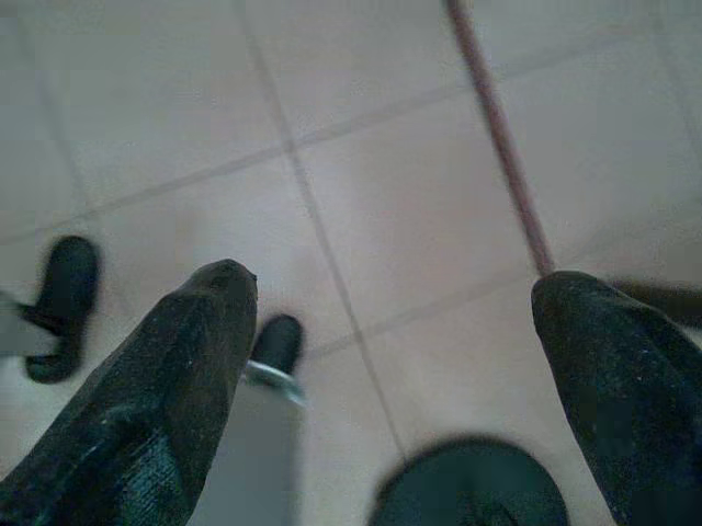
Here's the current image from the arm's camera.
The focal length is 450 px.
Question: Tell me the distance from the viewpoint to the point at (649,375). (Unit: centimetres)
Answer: Roughly 6.2 centimeters.

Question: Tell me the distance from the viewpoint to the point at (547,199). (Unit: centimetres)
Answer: Roughly 69.8 centimeters.

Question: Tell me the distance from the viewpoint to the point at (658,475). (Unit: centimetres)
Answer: Roughly 6.1 centimeters.

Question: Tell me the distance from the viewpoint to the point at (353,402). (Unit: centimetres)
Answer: Roughly 64.8 centimeters.

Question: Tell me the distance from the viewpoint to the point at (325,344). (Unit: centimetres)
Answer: Roughly 64.6 centimeters.

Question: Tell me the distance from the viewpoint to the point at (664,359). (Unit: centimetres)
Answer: Roughly 6.3 centimeters.

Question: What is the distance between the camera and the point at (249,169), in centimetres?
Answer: It's 64.0 centimeters away.

